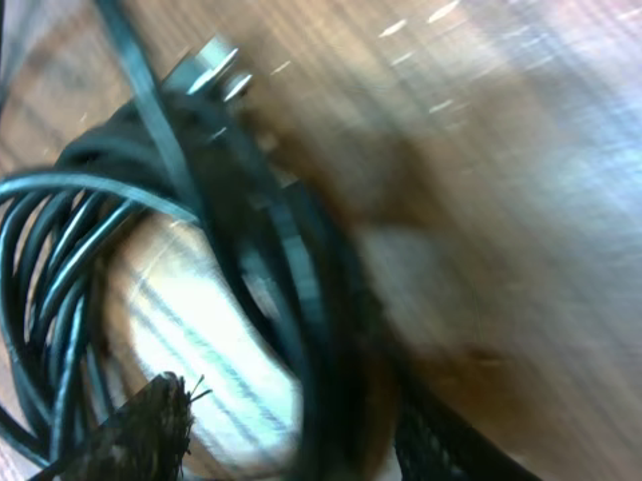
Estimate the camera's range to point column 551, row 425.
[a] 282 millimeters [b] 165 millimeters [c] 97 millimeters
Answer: c
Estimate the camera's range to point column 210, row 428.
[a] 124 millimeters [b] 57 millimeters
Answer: a
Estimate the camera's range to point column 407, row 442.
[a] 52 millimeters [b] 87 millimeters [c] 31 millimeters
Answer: b
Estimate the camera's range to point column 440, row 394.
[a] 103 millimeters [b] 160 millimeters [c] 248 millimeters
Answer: a
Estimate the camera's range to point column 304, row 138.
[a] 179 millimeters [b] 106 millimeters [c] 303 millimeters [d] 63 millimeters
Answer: b
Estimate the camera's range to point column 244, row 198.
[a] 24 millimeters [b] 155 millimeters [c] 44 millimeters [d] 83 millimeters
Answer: d
